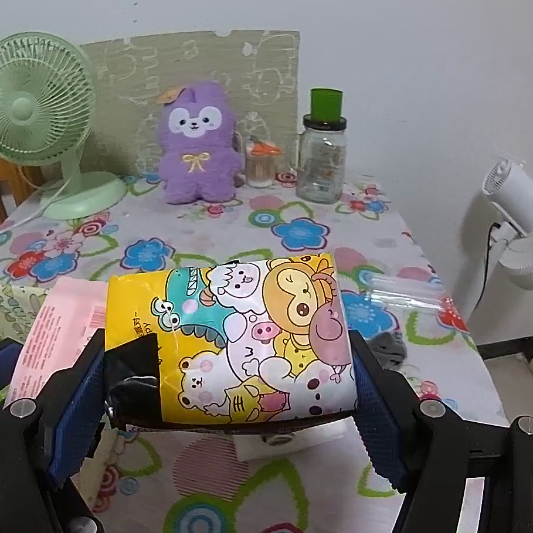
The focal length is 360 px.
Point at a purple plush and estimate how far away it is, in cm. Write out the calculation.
Position in the image: (199, 163)
Opposite edges: (160, 143), (231, 140)
Span in the image = √((231 − 160)² + (143 − 140)²) = 71 px
Real span ≈ 12.3 cm
Distance = focal length × real span ÷ span in the image = 360 × 12.3 ÷ 71 = 62.4 cm
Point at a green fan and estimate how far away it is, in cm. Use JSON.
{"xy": [33, 95], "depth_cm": 42.7}
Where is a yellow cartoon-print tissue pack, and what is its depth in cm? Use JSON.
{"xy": [231, 343], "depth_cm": 9.6}
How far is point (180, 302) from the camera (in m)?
0.10
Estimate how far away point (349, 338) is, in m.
0.10
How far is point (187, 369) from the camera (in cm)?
9.5
